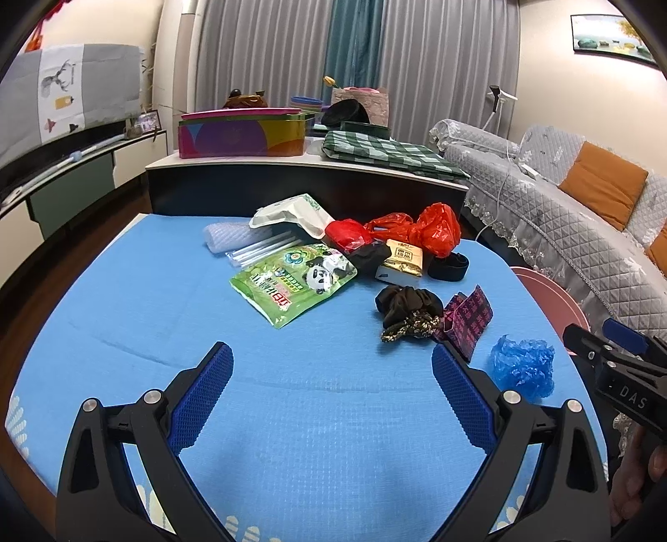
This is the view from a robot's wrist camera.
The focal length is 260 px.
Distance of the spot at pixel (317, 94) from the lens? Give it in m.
1.73

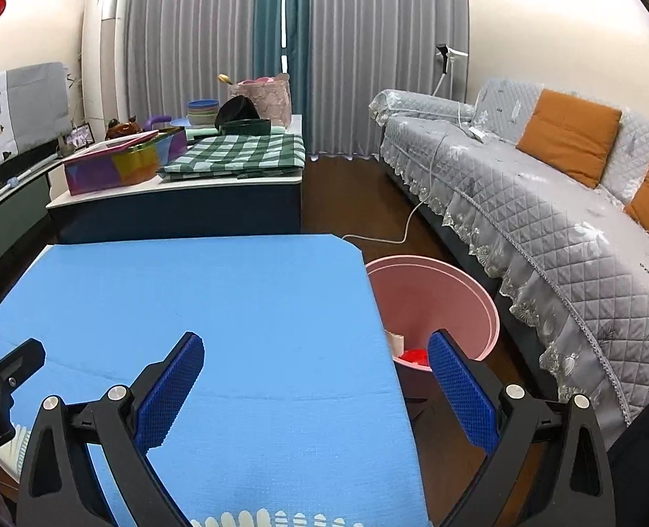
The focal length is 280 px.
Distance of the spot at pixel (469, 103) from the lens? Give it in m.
1.82

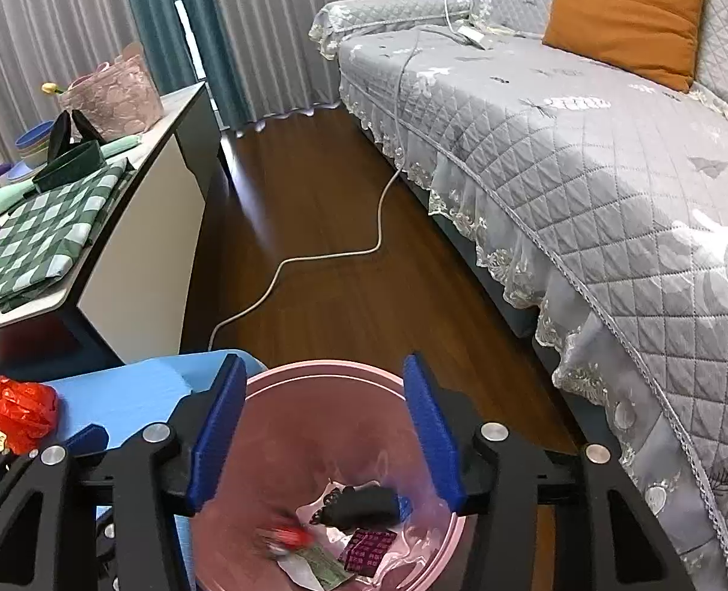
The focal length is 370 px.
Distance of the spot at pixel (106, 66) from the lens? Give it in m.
0.55

